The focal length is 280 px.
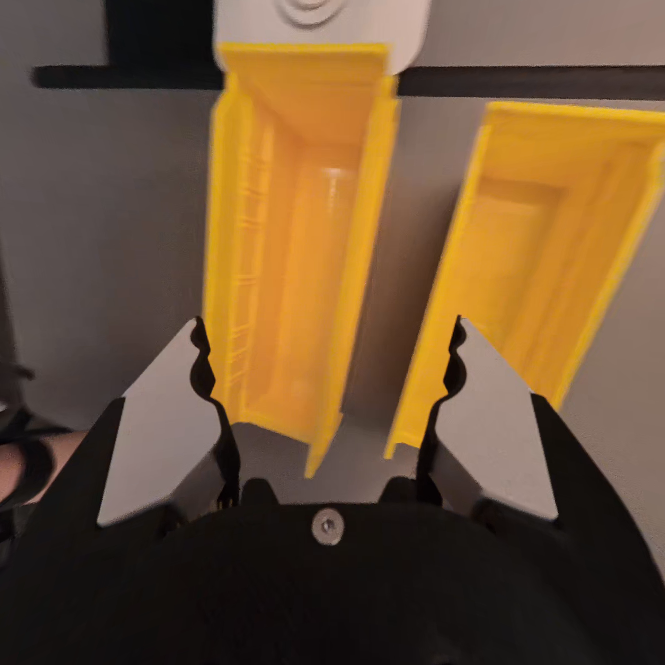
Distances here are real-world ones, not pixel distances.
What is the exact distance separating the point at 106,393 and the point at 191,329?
52.6 cm

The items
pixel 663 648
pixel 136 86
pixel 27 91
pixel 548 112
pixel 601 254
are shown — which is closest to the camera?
pixel 663 648

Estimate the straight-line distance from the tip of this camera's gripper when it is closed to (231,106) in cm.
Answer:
15.6

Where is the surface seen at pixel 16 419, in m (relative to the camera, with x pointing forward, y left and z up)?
(1.381, 1.563, -0.433)

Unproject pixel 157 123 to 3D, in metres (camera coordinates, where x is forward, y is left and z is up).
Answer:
(0.357, 0.224, 0.267)

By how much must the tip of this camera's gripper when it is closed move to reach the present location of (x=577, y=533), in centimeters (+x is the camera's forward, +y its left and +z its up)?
(-10.1, -4.8, -5.1)

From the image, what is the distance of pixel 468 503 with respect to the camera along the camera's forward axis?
6.2 cm

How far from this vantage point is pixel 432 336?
0.315 m

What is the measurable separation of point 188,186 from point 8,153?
34.2 cm

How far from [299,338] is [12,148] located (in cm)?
56.0

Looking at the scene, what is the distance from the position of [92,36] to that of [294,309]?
44.3 centimetres

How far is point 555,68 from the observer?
9.50 inches

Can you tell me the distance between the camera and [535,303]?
26.2 cm

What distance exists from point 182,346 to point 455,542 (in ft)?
0.330

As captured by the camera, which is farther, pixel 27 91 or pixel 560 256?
pixel 27 91

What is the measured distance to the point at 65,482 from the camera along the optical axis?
0.061 m

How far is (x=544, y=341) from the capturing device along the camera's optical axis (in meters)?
0.236

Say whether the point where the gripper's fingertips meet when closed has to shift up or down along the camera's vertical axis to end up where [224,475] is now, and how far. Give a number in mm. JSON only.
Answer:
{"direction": "down", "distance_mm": 50}

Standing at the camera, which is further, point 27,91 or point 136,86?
point 27,91

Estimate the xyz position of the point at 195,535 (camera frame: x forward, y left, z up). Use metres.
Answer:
(0.049, 0.024, -0.036)

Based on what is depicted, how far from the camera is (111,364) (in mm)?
477

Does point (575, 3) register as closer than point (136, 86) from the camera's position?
Yes

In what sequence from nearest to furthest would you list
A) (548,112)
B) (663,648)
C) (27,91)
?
(663,648)
(548,112)
(27,91)

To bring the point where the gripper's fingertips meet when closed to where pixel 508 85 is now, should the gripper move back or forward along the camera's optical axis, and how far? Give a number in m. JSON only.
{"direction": "forward", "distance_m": 0.099}

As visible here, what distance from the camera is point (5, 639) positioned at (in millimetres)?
41

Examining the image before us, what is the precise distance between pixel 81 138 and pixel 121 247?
0.505 ft

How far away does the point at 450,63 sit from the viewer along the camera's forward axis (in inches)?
10.28
